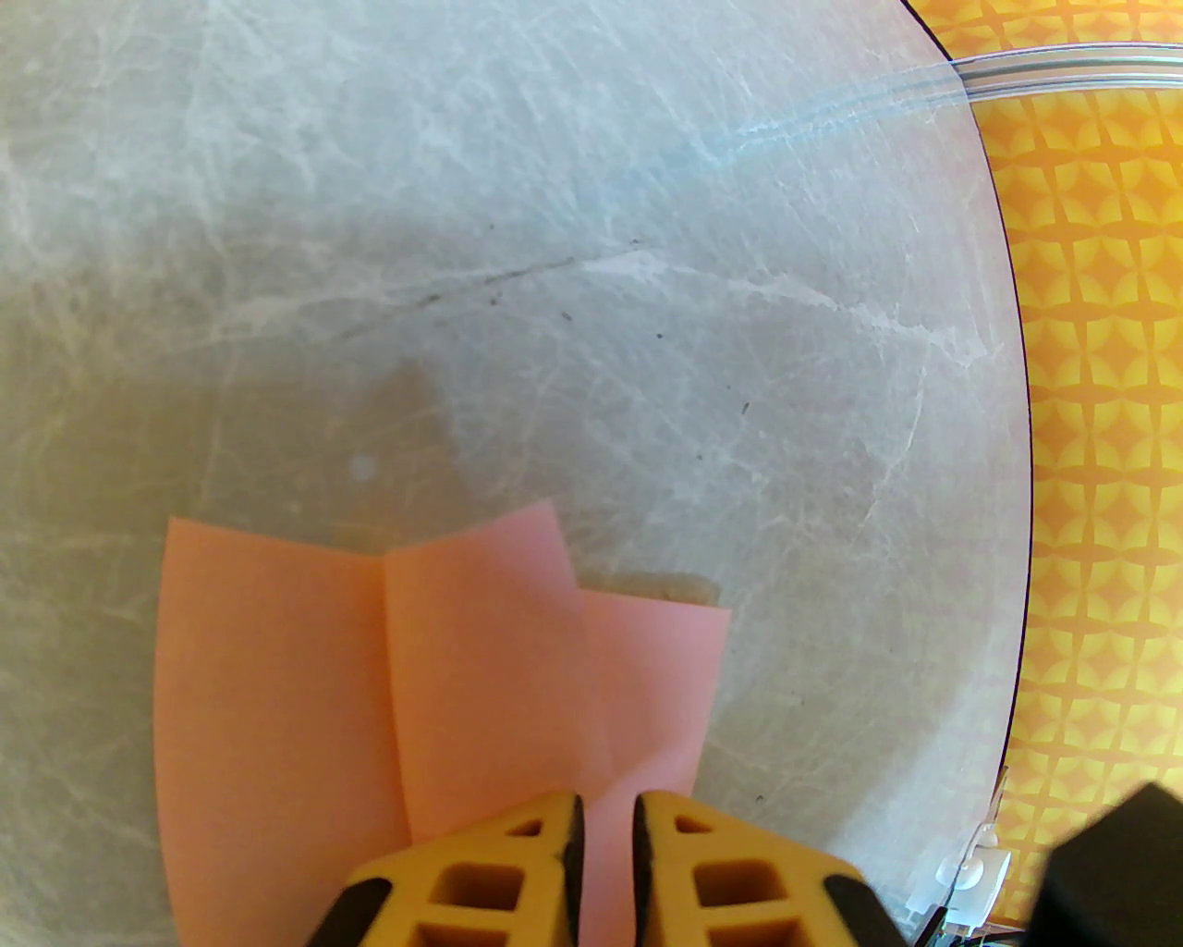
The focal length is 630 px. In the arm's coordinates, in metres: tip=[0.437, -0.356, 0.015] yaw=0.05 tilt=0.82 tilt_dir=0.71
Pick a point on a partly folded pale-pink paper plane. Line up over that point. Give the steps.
Partly folded pale-pink paper plane: pixel (278, 667)
Spot straight below the gripper: (550, 780)
Offset right in the image ≈ -0.042 m
Offset up in the image ≈ 0.025 m
Image right, in the arm's axes = (cos(yaw), sin(yaw)) = (cos(0.05), sin(0.05)) = (0.999, 0.050)
Image up, in the arm's axes = (-sin(yaw), cos(yaw)) = (-0.050, 0.999)
Move = offset right × image right + offset up × image up = -0.042 × (0.999, 0.050) + 0.025 × (-0.050, 0.999) = (-0.043, 0.023) m
Target = tip + move = (0.437, -0.356) + (-0.043, 0.023) = (0.394, -0.333) m
Distance to move = √((-0.043)² + 0.023²) = 0.049 m
Lined up already (within 0.02 m)? 0.049 ≥ 0.02, so no
